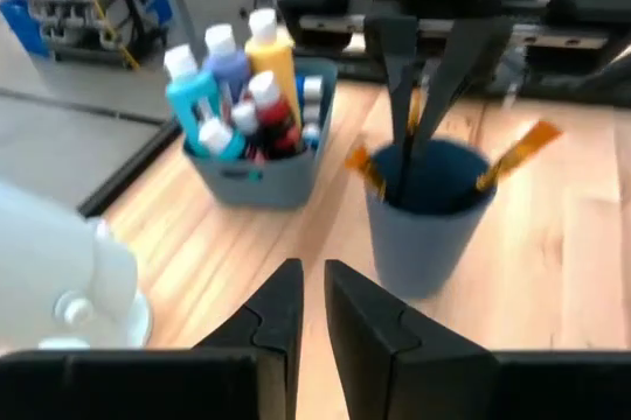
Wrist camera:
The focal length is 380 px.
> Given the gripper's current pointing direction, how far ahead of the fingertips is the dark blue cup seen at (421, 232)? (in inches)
5.0 inches.
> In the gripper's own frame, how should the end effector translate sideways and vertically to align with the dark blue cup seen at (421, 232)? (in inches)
3.2 inches right and 1.5 inches down.
